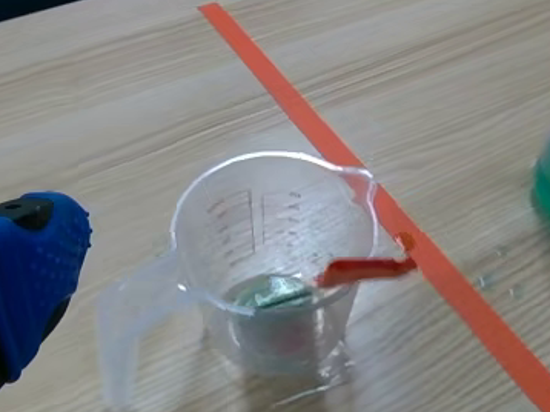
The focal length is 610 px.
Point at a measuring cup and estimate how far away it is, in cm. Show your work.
Position in the image: (266, 212)
Endpoints: (217, 166), (254, 372)
Apparent size = √((254 - 217)² + (372 - 166)²) = 209 px
Real size ≈ 10.8 cm
Depth = focal length × real size / apparent size = 610 × 10.8 / 209 = 31.5 cm
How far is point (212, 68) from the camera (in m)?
0.486
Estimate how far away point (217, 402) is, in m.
0.306
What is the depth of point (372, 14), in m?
0.539
